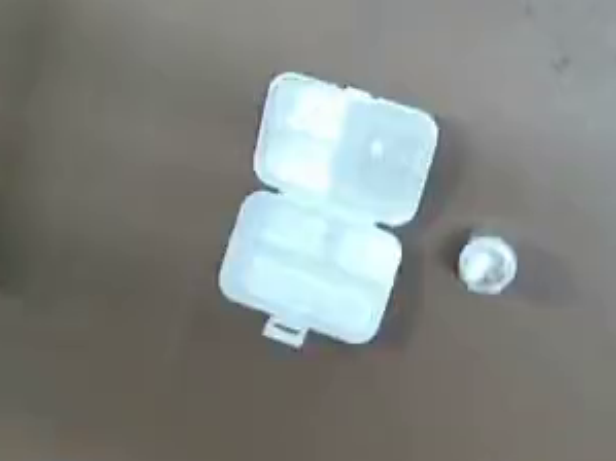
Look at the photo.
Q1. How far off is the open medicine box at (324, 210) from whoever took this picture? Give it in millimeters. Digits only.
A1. 513

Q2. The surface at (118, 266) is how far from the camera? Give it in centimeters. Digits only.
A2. 57.1

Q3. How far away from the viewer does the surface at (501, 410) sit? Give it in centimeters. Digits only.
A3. 52.2

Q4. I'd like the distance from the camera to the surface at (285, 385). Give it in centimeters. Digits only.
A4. 55.6

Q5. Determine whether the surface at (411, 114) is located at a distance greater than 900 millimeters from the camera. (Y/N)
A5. N

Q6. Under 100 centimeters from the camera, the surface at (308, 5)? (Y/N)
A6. Y

